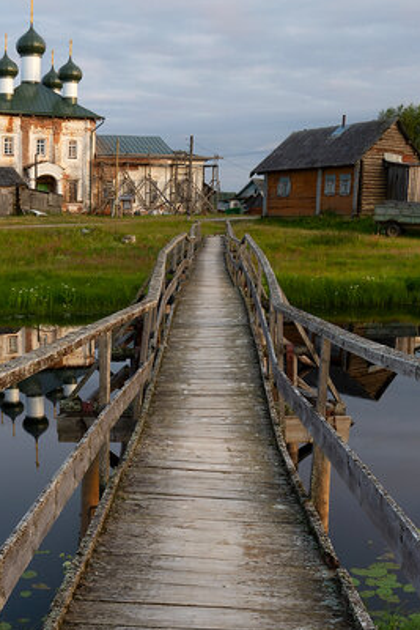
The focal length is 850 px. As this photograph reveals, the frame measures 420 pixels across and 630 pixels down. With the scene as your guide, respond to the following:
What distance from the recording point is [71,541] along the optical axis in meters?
8.74

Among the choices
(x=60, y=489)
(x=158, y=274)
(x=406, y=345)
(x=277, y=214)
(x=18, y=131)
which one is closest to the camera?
(x=60, y=489)

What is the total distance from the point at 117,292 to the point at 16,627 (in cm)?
1717

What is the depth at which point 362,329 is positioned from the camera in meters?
21.8

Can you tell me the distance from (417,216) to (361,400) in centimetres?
2360

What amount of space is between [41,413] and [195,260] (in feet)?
41.4

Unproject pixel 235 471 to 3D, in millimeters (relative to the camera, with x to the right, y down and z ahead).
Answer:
(207, 1289, 6899)

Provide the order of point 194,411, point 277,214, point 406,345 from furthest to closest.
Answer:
1. point 277,214
2. point 406,345
3. point 194,411

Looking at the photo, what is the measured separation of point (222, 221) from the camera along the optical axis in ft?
178

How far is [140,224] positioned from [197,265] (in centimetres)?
1873

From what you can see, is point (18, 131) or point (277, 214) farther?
point (18, 131)

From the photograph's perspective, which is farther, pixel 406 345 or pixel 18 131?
pixel 18 131

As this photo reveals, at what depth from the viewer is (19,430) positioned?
1438 cm

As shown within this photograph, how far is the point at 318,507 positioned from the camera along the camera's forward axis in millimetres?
7210

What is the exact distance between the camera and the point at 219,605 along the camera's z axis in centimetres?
416

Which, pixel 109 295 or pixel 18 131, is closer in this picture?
pixel 109 295

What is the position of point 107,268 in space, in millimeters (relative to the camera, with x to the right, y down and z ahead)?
(-3217, -1347, 27618)

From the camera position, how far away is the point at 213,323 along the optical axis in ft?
50.3

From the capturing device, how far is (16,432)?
46.9ft

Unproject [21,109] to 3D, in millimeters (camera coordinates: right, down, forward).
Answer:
(-13058, -13758, 62941)

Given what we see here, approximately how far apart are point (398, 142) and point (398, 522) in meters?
43.9

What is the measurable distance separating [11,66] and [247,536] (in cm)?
6480

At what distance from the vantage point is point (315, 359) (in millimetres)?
10890
